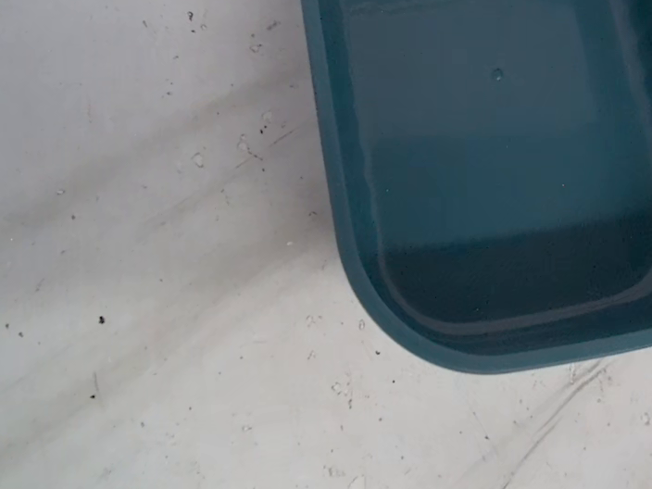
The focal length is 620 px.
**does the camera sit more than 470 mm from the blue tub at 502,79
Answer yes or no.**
No

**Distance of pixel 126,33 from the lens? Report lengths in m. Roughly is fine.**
0.29

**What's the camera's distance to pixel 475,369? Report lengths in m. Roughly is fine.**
0.19

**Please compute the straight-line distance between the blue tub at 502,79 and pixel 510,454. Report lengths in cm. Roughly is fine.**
15

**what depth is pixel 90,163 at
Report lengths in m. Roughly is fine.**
0.28

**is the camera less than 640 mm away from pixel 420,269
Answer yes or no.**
Yes

